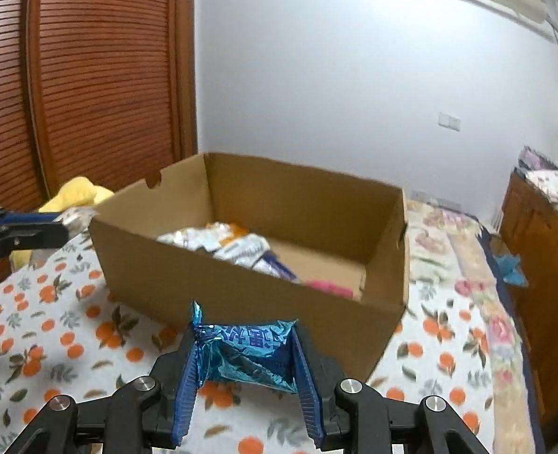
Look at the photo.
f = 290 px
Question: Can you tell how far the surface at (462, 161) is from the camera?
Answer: 1751 millimetres

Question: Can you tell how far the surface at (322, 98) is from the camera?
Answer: 1917 millimetres

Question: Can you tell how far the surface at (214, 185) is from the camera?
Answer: 461 millimetres

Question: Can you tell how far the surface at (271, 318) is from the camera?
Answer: 209 millimetres

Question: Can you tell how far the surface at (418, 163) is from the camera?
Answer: 1893 millimetres

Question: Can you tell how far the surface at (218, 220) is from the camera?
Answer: 485 millimetres

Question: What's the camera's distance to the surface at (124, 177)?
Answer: 1032 millimetres

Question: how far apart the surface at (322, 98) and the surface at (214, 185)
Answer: 1742 millimetres

